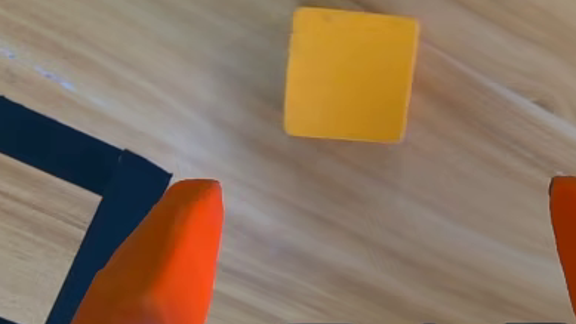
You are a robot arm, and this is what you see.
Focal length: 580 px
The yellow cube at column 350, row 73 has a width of 3.9 centimetres.
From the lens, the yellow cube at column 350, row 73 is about 17.7 centimetres away.
